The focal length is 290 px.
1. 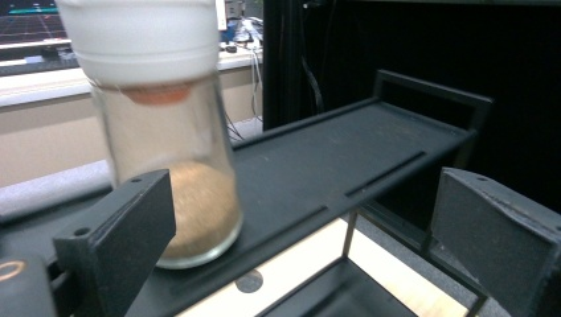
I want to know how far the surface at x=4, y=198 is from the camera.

1.26 m

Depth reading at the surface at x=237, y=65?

1.68 m

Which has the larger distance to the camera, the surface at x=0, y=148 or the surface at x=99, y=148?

the surface at x=99, y=148

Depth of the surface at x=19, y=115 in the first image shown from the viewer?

1.12 m

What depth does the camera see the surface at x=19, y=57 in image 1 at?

1.37 m

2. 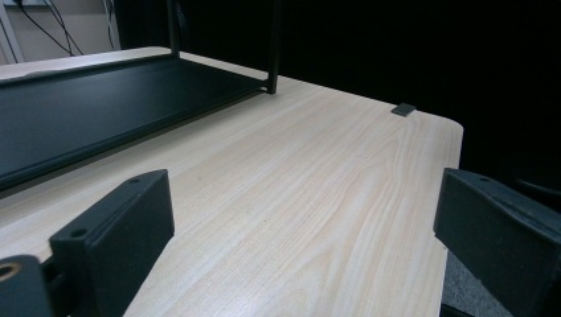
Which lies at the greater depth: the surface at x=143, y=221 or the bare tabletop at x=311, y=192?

the bare tabletop at x=311, y=192

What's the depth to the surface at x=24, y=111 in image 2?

0.27 m

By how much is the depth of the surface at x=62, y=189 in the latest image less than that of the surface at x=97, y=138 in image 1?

1.13 m

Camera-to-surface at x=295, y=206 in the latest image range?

0.20 m

